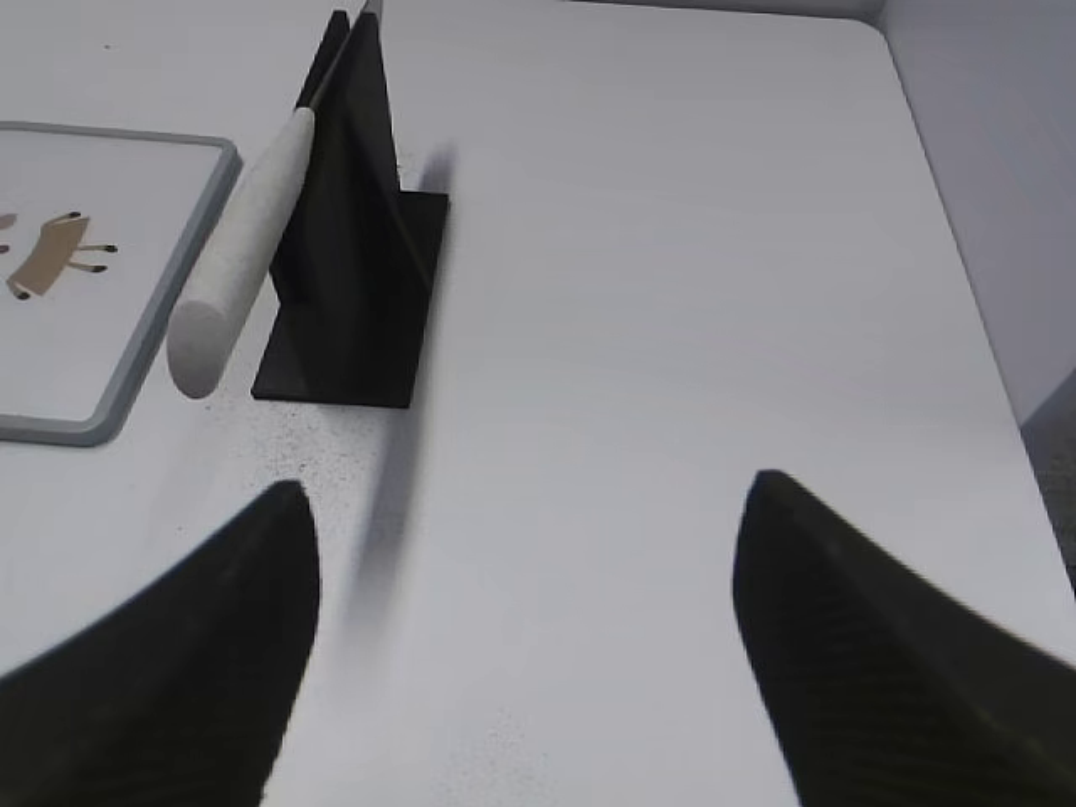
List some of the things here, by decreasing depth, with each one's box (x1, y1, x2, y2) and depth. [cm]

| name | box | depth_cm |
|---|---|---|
| white tray | [0, 123, 240, 446] | 46.2 |
| black metal bookend | [252, 12, 449, 409] | 38.8 |
| white rolling pin | [166, 108, 314, 398] | 25.2 |

